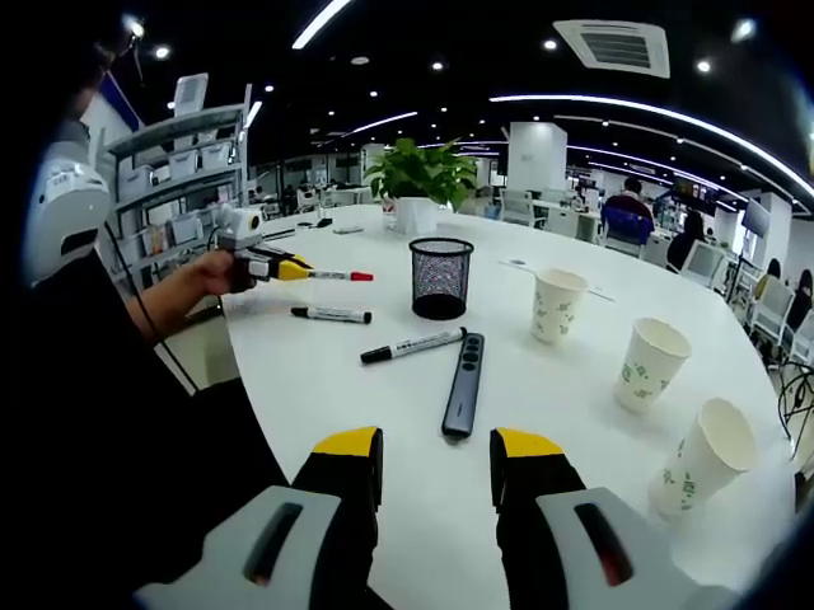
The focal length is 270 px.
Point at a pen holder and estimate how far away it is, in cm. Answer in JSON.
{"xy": [439, 257], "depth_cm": 33.5}
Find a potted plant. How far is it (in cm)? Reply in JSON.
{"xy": [422, 178], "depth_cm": 74.9}
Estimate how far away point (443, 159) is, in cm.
76.7
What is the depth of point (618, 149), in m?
4.230
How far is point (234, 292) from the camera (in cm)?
38.3
